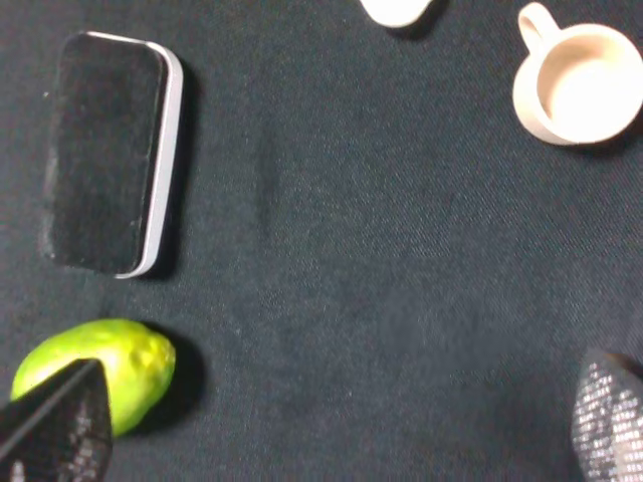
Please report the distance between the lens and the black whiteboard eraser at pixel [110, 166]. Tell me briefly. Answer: Maybe 326 mm.
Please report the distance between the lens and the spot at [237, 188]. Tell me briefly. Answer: Maybe 353 mm.
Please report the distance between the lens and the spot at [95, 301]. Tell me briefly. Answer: Maybe 366 mm.
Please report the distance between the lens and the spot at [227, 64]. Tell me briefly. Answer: Maybe 345 mm.
